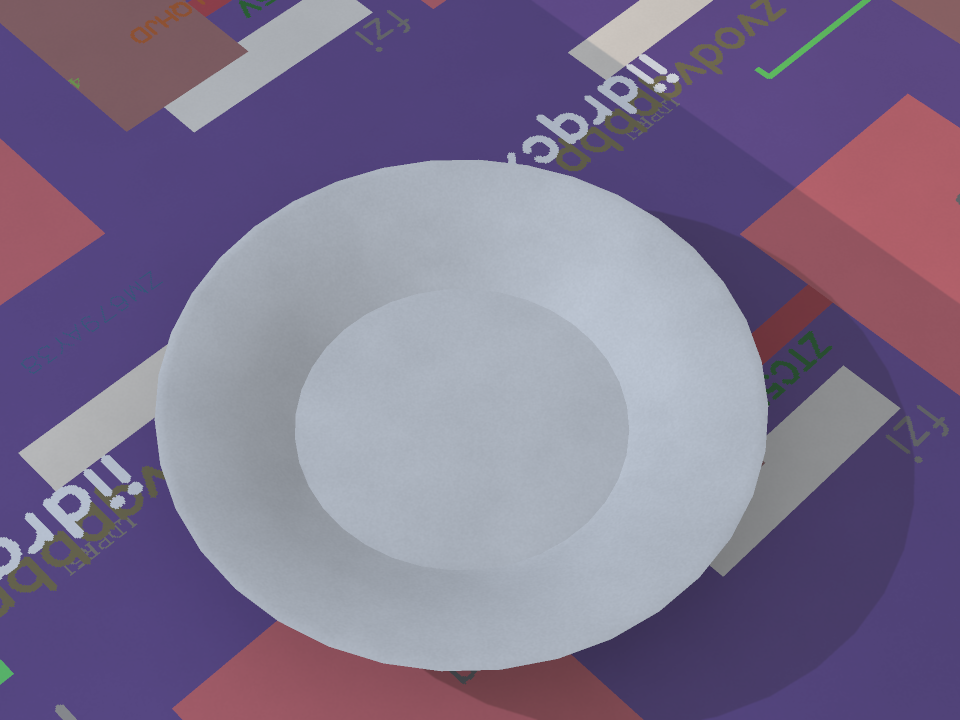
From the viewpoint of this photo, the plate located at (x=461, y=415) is 18.5 inches away.
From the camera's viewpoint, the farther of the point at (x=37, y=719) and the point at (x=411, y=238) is the point at (x=411, y=238).
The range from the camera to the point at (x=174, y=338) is 18.3 inches.
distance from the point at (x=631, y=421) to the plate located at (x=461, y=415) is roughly 1.8 inches
